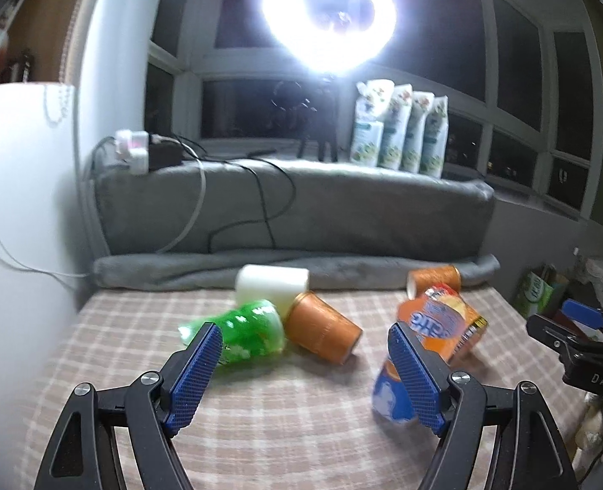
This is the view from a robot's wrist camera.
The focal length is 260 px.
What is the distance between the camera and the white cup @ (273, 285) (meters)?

0.331 m

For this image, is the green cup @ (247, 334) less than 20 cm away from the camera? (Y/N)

N

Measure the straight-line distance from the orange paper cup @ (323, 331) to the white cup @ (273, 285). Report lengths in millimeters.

92 mm

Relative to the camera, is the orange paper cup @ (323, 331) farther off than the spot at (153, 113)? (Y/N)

N

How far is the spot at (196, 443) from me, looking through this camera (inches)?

7.0 in

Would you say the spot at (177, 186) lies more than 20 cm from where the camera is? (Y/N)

Y

